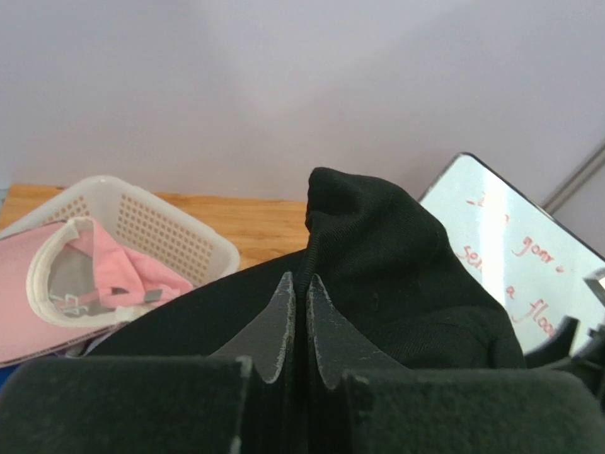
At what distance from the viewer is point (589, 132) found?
0.837 m

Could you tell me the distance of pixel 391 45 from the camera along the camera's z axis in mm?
619

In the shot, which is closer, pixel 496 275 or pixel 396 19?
pixel 396 19

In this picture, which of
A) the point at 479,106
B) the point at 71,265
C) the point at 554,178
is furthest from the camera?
the point at 554,178

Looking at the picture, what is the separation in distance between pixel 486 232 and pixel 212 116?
1.628 ft

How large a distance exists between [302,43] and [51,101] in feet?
1.221

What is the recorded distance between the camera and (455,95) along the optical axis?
0.709 metres

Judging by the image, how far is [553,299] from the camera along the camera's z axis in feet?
2.208

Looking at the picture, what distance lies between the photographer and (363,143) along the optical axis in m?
0.754

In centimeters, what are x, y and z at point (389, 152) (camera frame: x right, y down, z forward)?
(16.7, -14.1, 78.3)

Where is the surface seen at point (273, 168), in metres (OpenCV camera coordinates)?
(-0.054, -0.109, 0.762)

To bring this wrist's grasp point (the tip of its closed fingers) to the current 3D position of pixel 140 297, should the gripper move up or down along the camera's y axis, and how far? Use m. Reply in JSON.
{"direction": "down", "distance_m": 0.065}

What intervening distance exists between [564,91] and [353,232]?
78.0 cm

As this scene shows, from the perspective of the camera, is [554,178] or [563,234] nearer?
[563,234]

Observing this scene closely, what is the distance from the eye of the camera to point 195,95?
62.4cm

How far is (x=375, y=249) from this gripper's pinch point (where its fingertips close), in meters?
0.040

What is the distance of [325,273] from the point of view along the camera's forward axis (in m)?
0.161

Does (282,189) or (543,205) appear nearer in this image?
(282,189)

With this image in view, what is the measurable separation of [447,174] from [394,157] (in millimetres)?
119

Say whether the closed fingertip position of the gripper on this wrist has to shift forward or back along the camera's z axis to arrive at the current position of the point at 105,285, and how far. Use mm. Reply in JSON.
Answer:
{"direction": "forward", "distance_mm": 384}

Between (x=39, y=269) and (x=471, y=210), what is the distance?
2.140ft

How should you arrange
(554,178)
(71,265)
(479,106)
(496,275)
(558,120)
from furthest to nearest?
(554,178), (558,120), (479,106), (496,275), (71,265)

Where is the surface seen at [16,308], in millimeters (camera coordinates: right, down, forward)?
(-333, 95, 472)

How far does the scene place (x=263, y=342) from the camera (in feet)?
0.279

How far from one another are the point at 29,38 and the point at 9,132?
0.165 meters

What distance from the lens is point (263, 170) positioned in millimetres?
763

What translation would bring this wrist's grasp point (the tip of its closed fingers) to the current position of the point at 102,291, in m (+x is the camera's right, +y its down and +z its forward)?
(-0.260, 0.063, 0.379)
